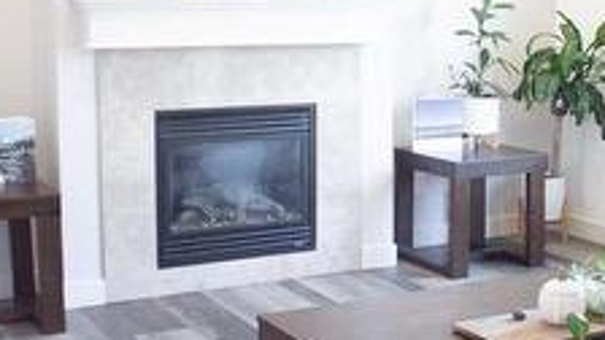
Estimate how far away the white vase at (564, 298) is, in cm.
331.6
